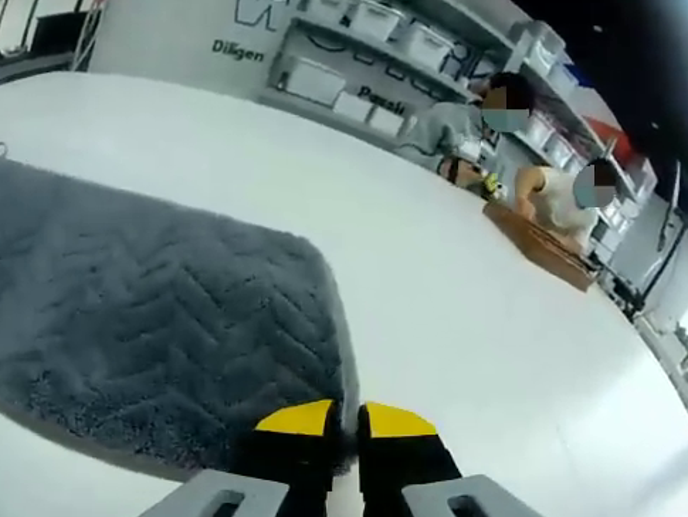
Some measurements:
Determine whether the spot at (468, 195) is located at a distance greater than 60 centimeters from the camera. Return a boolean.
true

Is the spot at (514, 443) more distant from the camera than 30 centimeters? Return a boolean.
false

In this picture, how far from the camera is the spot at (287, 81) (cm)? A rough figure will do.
approximately 182 centimeters

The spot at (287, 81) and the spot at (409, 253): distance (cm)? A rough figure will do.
approximately 200 centimeters

